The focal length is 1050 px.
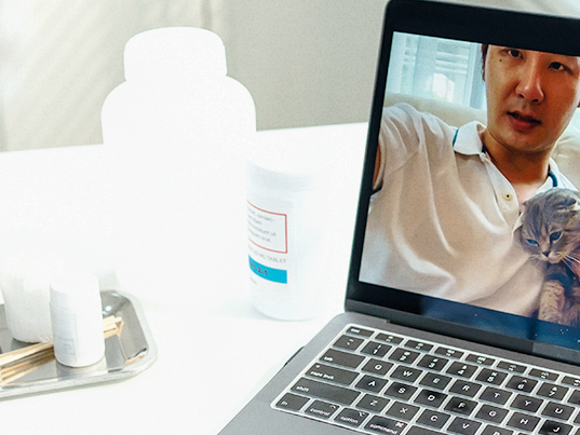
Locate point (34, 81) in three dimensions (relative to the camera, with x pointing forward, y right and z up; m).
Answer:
(2.14, -0.51, 0.27)

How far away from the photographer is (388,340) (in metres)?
0.77

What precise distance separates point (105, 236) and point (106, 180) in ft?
0.39

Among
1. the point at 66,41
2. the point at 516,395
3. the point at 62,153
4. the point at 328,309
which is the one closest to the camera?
the point at 516,395

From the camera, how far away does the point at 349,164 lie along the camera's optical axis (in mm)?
1142

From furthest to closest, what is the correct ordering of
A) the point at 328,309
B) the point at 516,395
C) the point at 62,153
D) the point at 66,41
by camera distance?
the point at 66,41 → the point at 62,153 → the point at 328,309 → the point at 516,395

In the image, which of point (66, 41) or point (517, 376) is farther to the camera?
point (66, 41)

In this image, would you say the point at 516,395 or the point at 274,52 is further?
the point at 274,52

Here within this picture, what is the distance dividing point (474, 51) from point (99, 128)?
157 cm

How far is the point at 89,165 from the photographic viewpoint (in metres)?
1.16

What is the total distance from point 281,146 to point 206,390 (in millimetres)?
208

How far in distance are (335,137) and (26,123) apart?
3.66ft

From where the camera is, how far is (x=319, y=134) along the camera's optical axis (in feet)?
4.04

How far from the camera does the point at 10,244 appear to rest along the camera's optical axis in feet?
3.27

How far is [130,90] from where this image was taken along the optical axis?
88 cm

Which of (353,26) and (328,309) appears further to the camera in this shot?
(353,26)

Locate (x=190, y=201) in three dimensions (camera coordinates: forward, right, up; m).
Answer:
(0.89, -0.08, 0.01)

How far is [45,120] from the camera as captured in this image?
7.13 feet

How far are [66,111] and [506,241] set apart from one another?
1.57 m

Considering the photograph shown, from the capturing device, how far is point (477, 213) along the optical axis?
2.51ft

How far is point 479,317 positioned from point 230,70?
5.04ft

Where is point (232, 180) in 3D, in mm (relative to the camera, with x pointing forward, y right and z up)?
(907, -49, 31)

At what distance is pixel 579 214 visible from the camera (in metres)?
0.73
